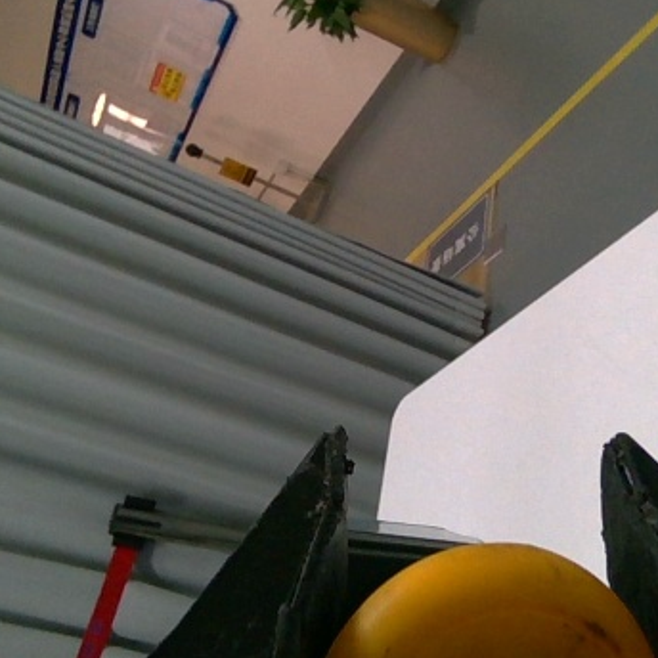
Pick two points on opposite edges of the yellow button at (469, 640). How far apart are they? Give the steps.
Real span ≈ 3.1 cm
Edges: (335, 640), (645, 640)
Apparent span = 645 − 335 = 310 px
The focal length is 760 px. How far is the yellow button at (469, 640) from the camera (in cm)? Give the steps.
Depth = focal length × real span / apparent span = 760 × 3.1 / 310 = 7.6 cm
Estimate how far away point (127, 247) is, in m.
1.862
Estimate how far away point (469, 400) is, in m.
0.728
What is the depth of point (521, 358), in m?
0.671
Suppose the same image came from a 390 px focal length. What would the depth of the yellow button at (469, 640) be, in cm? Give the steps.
Depth = focal length × real span / apparent span = 390 × 3.1 / 310 = 3.9 cm
